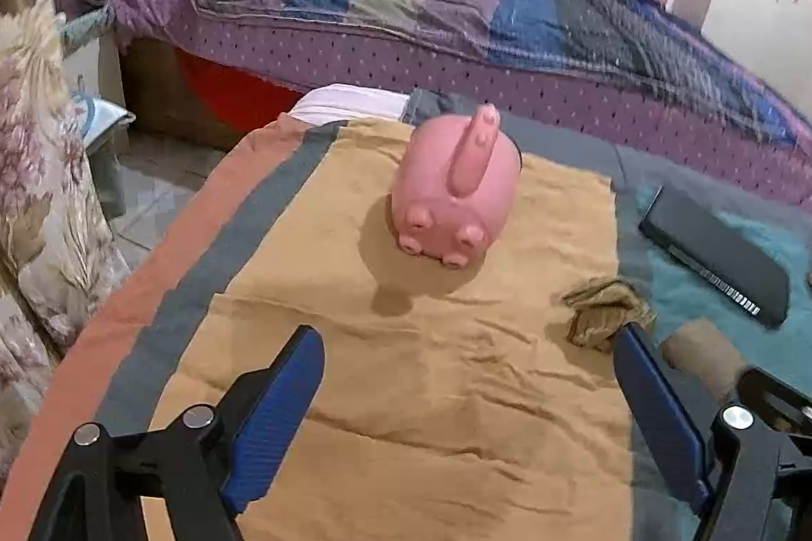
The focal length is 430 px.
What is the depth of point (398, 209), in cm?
24.6
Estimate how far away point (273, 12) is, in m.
0.807
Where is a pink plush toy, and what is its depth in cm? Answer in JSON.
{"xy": [460, 169], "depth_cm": 22.5}
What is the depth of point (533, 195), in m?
0.328
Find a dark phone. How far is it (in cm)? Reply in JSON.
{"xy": [674, 223], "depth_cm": 32.0}
